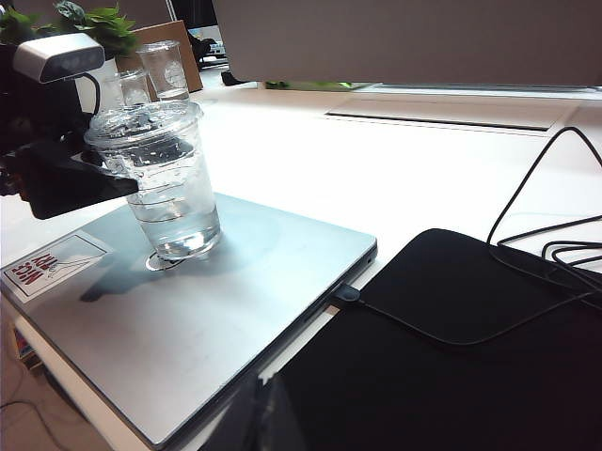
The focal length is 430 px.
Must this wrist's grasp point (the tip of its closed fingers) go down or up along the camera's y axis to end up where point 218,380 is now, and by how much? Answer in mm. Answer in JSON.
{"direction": "down", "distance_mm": 59}

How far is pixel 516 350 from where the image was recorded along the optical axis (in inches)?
10.21

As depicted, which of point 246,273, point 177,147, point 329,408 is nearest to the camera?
point 329,408

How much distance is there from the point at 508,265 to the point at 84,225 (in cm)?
48.2

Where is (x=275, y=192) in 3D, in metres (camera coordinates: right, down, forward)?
(-0.039, -0.040, 0.530)

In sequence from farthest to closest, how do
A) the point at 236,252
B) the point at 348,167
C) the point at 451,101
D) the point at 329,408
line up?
1. the point at 451,101
2. the point at 348,167
3. the point at 236,252
4. the point at 329,408

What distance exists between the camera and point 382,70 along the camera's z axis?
80.0 centimetres

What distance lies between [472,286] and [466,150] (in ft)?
0.887

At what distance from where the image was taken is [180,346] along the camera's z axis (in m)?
0.295

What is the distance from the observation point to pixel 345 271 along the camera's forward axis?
1.100ft

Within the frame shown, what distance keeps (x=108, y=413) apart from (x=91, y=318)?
9.7cm

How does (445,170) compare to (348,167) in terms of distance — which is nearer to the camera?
(445,170)

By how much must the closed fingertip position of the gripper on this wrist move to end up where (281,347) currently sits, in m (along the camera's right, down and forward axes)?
(-0.008, 0.047, 0.196)

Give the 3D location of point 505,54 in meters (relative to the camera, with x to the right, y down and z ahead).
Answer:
(0.300, -0.255, 0.648)

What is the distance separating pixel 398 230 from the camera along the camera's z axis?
407mm

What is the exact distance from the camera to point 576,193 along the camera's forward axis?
0.409 m

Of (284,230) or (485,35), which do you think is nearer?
(284,230)

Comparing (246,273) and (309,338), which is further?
(246,273)

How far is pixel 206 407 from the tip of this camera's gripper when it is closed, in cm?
17.8

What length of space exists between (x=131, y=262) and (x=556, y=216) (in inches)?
15.32

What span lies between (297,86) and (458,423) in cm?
87.3

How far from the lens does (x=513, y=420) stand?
22.2cm

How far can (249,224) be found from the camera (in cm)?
42.7

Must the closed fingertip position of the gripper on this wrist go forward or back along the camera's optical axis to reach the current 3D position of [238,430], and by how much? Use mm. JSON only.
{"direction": "back", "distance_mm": 17}

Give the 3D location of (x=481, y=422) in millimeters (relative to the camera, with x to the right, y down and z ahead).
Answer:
(91, 104, 224)

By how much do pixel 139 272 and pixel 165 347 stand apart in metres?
0.112

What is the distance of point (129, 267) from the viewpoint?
1.300 feet
